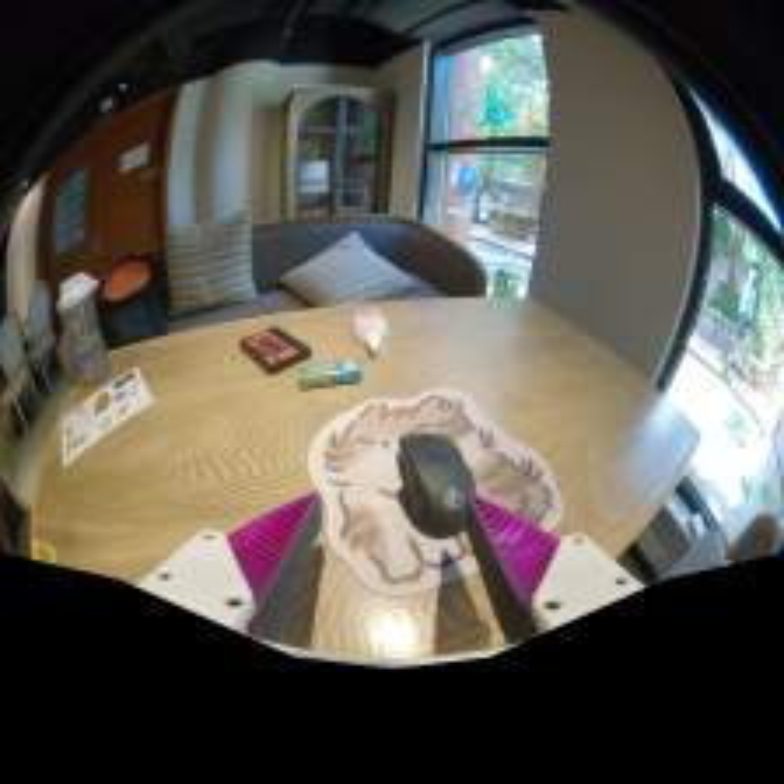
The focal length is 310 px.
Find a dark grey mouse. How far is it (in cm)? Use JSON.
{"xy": [435, 481], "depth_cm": 25.7}
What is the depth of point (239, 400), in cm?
38.4
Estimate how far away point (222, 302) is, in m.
1.173
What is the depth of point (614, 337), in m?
0.866
